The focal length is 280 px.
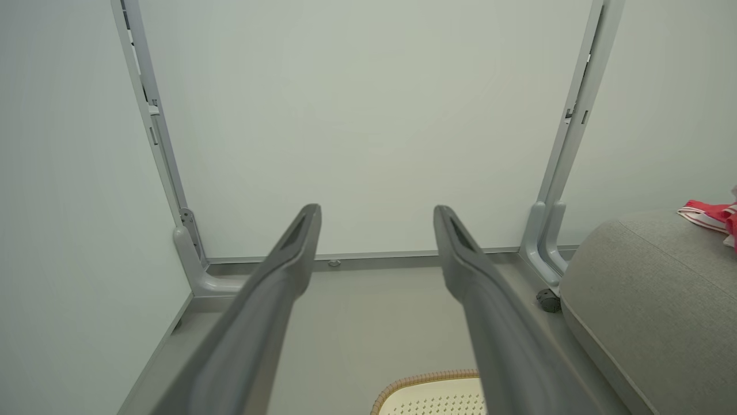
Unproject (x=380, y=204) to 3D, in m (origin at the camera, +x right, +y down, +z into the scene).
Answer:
(0.030, 0.012, 0.756)

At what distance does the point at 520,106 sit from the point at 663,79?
0.393m

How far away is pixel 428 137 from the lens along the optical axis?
27.14 inches

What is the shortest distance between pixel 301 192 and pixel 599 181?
839mm

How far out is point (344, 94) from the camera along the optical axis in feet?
2.045

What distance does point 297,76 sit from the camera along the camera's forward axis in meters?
0.597

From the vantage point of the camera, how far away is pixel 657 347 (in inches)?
16.34

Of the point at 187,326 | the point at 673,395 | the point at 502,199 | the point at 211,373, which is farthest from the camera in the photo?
the point at 502,199

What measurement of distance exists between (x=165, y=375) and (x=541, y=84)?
1052mm

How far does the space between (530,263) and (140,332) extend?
94.2 cm

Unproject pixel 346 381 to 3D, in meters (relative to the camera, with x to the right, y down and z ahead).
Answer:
(-0.046, 0.371, 0.568)

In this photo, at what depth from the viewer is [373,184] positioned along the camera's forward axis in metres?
0.729

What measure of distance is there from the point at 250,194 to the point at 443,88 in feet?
1.732

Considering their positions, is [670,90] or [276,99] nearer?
[276,99]

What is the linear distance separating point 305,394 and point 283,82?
25.11 inches

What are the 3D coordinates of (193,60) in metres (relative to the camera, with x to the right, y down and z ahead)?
(-0.359, -0.284, 0.561)

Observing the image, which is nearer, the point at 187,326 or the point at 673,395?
the point at 673,395

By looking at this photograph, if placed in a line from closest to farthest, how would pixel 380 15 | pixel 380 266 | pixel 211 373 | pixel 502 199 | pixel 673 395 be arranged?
pixel 211 373 < pixel 673 395 < pixel 380 15 < pixel 502 199 < pixel 380 266

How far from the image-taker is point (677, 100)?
707mm

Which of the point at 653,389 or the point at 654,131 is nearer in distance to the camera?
the point at 653,389

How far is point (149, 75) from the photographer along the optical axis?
557mm

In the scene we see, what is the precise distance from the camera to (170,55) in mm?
551

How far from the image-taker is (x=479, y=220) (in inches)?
32.01
